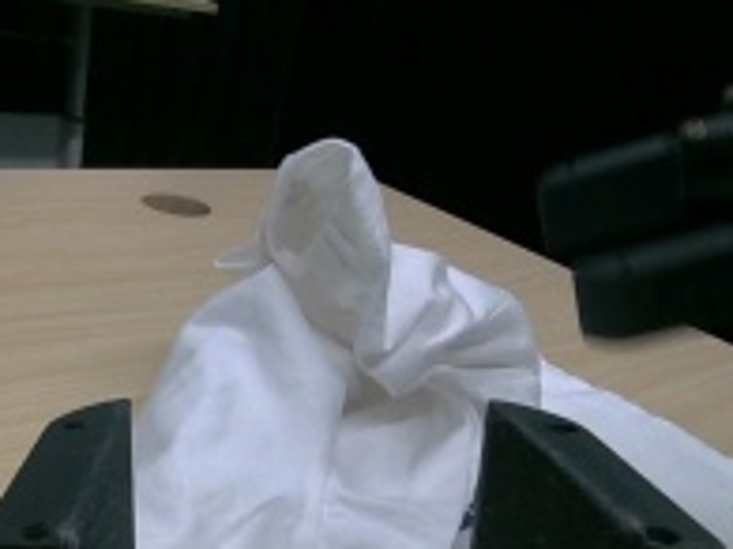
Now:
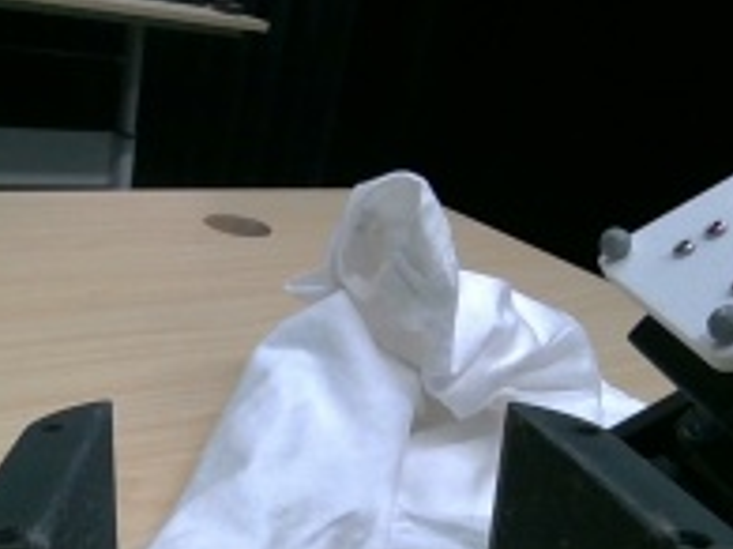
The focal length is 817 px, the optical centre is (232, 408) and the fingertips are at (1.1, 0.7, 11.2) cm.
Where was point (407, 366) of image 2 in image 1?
[339, 343]
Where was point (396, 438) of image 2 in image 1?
[327, 417]
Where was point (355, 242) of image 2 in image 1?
[285, 214]
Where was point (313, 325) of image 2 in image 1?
[243, 301]
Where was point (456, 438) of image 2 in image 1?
[391, 418]
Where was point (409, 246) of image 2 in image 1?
[340, 217]
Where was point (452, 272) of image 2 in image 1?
[385, 244]
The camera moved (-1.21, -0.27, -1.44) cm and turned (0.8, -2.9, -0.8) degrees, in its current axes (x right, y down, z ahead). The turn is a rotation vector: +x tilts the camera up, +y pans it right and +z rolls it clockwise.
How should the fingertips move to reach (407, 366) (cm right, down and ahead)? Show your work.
Match in image 1: (339, 343)
Lens distortion: small
Corrected for the turn = (339, 343) rotated by (-0.8, 2.9, 0.8) degrees = (382, 356)
Parallax in x = 382 - 407 = -25 px
Pixels from centre = 382 - 232 = 150 px
Depth = (focal length × move right - pixels from centre × move ahead) / parallax = (817 × (-1.21) - 150 × (-1.44)) / (-25) = (-988.57 - (-216)) / (-25) = -772.57 / (-25) = 30.9 cm
Right of the camera = (x - centre x) × depth / focal length = (407 - 232) × 30.9 / 817 = 6.6 cm
Down from the camera = (y - centre y) × depth / focal length = (366 - 408) × 30.9 / 817 = -1.6 cm
Offset = (right, down, depth) - fingertips = (6.6, -1.6, 30.9) - (1.1, 0.7, 11.2) = (5.5, -2.3, 19.7) cm
If I closed now, would that point be between the fingertips? no
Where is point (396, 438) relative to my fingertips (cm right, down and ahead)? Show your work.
Match in image 1: (327, 417)
Lens distortion: small
Corrected for the turn = (327, 417) rotated by (-0.8, 2.9, 0.8) degrees = (369, 430)
Parallax in x = 369 - 396 = -27 px
Pixels from centre = 369 - 232 = 137 px
Depth = (focal length × move right - pixels from centre × move ahead) / parallax = (817 × (-1.21) - 137 × (-1.44)) / (-27) = (-988.57 - (-197.28)) / (-27) = -791.29 / (-27) = 29.3 cm
Right of the camera = (x - centre x) × depth / focal length = (396 - 232) × 29.3 / 817 = 5.9 cm
Down from the camera = (y - centre y) × depth / focal length = (438 - 408) × 29.3 / 817 = 1.1 cm
Offset = (right, down, depth) - fingertips = (5.9, 1.1, 29.3) - (1.1, 0.7, 11.2) = (4.8, 0.4, 18.1) cm
If I closed now, would that point be between the fingertips? no
